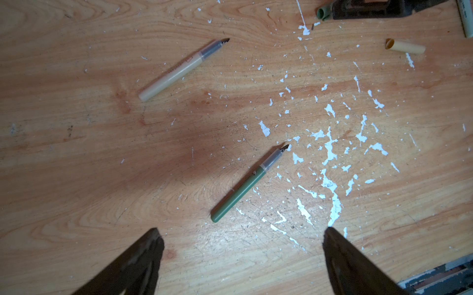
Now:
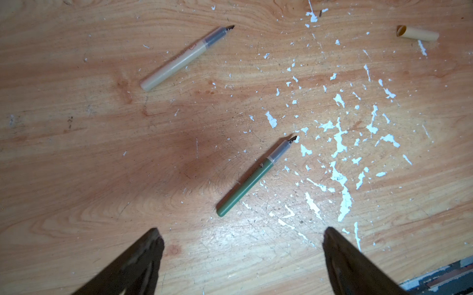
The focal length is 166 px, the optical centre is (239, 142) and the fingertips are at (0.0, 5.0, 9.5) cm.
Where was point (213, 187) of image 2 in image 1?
[208, 194]
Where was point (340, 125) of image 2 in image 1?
[331, 133]
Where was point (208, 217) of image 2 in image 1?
[202, 223]
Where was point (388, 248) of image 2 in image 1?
[376, 252]
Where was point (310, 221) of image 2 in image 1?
[301, 226]
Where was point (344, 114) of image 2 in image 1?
[335, 123]
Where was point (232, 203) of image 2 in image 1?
[226, 209]
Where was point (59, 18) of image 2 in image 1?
[60, 30]
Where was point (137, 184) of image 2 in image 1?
[134, 190]
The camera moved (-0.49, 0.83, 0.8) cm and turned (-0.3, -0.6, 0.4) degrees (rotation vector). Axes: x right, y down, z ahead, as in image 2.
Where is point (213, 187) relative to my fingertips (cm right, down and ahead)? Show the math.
Match in image 1: (208, 194)
Lens distortion: small
With the camera's turn undone = (208, 194) rotated by (0.3, 0.6, -0.4) degrees = (210, 193)
Disparity in y = 193 - 187 = 6 px, too small to triangulate
Depth by eye ≈ 18.7 cm
Right of the camera ≈ -2.9 cm
Down from the camera ≈ 4.8 cm
From the fingertips = (right, down, depth) - fingertips = (-2.9, 4.8, 18.7) - (0.0, 5.0, 9.5) = (-2.9, -0.2, 9.2) cm
Would the fingertips close on that exact spot? no
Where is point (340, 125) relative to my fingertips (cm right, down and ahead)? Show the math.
Match in image 1: (331, 133)
Lens distortion: small
With the camera's turn undone = (331, 133) rotated by (0.3, 0.6, -0.4) degrees = (333, 131)
Disparity in x = 333 - 340 = -7 px, too small to triangulate
Depth by eye ≈ 21.5 cm
Right of the camera ≈ 13.2 cm
Down from the camera ≈ -2.1 cm
From the fingertips = (right, down, depth) - fingertips = (13.2, -2.1, 21.5) - (0.0, 5.0, 9.5) = (13.2, -7.1, 12.0) cm
Would the fingertips close on that exact spot? no
